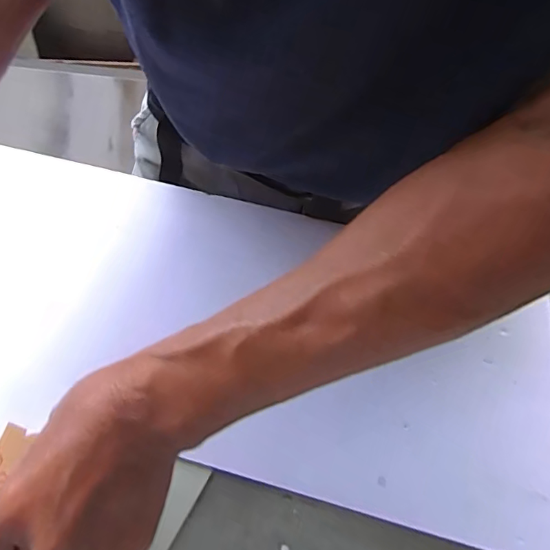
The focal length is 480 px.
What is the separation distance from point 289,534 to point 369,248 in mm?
235

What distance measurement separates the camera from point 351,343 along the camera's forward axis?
0.230m

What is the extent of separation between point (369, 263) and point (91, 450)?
16.4 centimetres

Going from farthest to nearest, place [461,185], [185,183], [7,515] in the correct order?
[185,183] > [7,515] > [461,185]

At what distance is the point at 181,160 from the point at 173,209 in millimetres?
49

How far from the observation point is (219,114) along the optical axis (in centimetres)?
28.3

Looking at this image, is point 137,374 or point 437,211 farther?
point 137,374

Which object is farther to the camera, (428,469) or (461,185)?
(428,469)

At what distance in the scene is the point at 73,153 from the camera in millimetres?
1116

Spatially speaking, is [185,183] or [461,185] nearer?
[461,185]

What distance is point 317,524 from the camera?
373mm

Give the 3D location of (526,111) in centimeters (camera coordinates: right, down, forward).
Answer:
(10.3, -7.1, 21.8)

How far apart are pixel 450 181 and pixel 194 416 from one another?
0.162 meters

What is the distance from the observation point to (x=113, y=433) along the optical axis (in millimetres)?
248

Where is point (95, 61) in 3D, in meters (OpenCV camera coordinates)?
(-0.443, -0.527, 1.068)

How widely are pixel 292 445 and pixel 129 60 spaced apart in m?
1.050

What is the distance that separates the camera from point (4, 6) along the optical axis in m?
0.269

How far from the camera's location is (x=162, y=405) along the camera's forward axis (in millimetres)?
249

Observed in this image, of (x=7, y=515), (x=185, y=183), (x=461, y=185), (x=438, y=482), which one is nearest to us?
(x=461, y=185)

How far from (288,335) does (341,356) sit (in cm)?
2.5

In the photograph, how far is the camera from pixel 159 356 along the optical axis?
0.252 meters

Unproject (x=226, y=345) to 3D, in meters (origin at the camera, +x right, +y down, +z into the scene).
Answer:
(-0.026, 0.032, 0.239)

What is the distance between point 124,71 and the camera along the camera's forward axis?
107.9 cm
